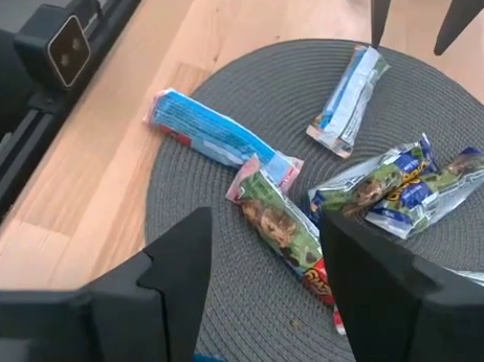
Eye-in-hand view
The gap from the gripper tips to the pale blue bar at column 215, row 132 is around 6 inches.
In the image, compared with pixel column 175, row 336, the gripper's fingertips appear higher.
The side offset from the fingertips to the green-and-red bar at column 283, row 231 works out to 1 inch to the right.
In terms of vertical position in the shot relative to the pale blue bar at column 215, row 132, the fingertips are further down.
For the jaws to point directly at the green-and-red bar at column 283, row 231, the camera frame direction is down.
